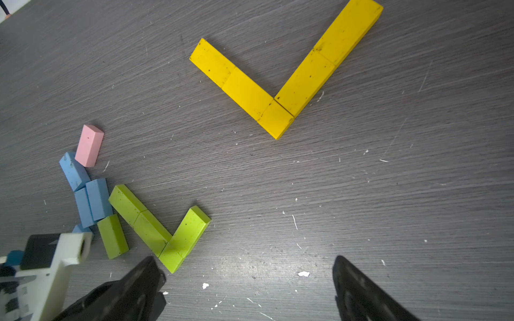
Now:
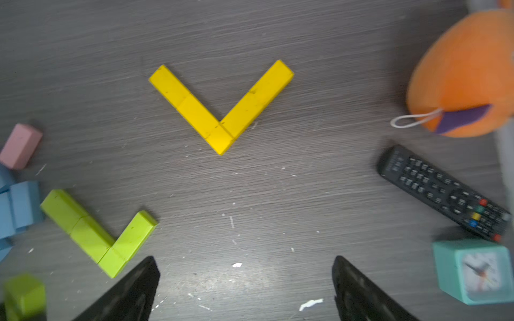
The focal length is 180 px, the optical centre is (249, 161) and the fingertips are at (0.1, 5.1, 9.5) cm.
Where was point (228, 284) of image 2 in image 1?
[293, 294]
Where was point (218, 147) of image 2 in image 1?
[273, 130]
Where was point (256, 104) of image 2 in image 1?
[324, 64]
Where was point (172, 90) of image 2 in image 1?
[215, 67]
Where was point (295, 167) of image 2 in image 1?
[385, 148]
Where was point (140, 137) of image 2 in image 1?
[186, 126]
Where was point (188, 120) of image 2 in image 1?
[235, 101]
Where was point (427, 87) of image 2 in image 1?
out of view
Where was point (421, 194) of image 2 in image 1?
out of view
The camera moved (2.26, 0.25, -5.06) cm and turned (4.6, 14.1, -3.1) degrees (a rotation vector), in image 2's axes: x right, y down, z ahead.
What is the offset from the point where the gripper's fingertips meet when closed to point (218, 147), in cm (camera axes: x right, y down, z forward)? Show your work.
Match in image 1: (273, 130)
Lens distortion: small
Without the rotation = (273, 130) rotated by (-4.6, -14.1, 3.1) degrees = (230, 145)
Shift in x = 230 - 218 = 12 px
Pixels from centre = 230 - 249 = -19 px
Depth = (focal length × move right - pixels from centre × move ahead) / shift = (180 × 2.26 - (-19) × (-5.06)) / 12 = (406.8 - 96.14) / 12 = 310.66 / 12 = 25.9 cm
Right of the camera = (x - centre x) × depth / focal length = (218 - 249) × 25.9 / 180 = -4.5 cm
Down from the camera = (y - centre y) × depth / focal length = (147 - 161) × 25.9 / 180 = -2.0 cm
Offset = (right, down, depth) - fingertips = (-4.5, -2.0, 25.9) - (0.1, 5.1, 9.5) = (-4.6, -7.1, 16.4) cm
Between the fingers? no
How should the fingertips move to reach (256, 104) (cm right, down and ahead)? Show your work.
Match in image 1: (324, 64)
Lens distortion: small
Without the rotation = (324, 64) rotated by (-4.6, -14.1, 3.1) degrees = (278, 90)
Shift in x = 278 - 256 = 22 px
Pixels from centre = 278 - 249 = 29 px
Depth = (focal length × move right - pixels from centre × move ahead) / shift = (180 × 2.26 - 29 × (-5.06)) / 22 = (406.8 - (-146.74)) / 22 = 553.54 / 22 = 25.2 cm
Right of the camera ≈ 1.0 cm
Down from the camera ≈ -7.5 cm
Offset = (right, down, depth) - fingertips = (1.0, -7.5, 25.2) - (0.1, 5.1, 9.5) = (0.9, -12.6, 15.7) cm
Between the fingers? no
